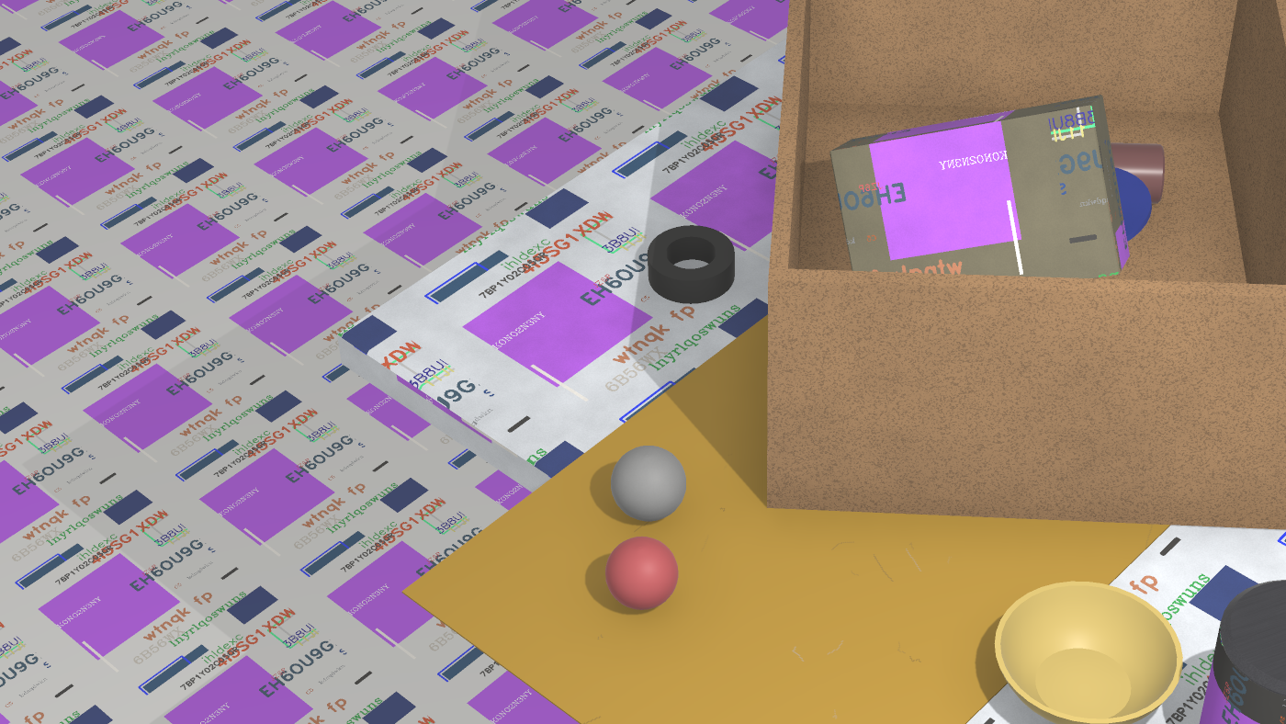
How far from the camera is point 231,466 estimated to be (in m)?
2.19

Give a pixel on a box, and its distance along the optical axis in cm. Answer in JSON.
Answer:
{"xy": [987, 196], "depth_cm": 129.9}

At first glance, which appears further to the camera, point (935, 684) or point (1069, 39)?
point (1069, 39)

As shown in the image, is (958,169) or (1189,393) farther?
(958,169)

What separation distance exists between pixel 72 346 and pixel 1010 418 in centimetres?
135.2

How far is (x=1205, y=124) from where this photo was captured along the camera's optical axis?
5.052ft

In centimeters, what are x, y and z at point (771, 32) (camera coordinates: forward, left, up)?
(270.5, -15.3, 39.4)

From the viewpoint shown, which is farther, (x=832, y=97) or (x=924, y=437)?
(x=832, y=97)

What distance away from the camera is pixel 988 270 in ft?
4.29

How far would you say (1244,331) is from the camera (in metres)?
1.17

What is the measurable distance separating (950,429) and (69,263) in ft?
4.70

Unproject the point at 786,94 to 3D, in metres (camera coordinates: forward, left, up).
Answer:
(1.297, -0.083, 0.154)

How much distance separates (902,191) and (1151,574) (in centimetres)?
26.1

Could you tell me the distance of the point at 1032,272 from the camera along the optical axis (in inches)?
51.20

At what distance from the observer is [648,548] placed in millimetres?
1216

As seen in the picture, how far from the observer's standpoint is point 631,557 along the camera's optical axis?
1213mm

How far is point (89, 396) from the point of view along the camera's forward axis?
7.440 ft

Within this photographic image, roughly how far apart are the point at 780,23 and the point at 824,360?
1.56 m
